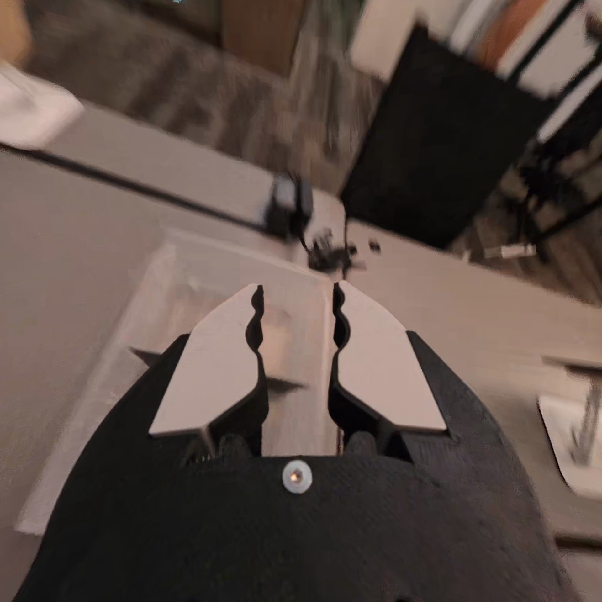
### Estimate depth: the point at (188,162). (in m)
0.50 m.

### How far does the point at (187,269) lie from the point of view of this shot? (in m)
0.36 m.

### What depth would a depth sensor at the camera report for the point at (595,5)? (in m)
2.58 m.

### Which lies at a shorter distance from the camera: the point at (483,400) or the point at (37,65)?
The point at (483,400).

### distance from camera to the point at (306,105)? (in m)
2.23 m.

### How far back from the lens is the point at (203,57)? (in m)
2.04 m.

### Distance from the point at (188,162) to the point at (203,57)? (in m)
2.36 m.

